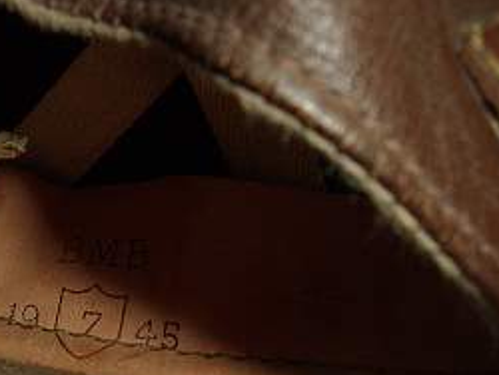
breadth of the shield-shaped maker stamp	0.5 inches
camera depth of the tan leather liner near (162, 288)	9.0 inches
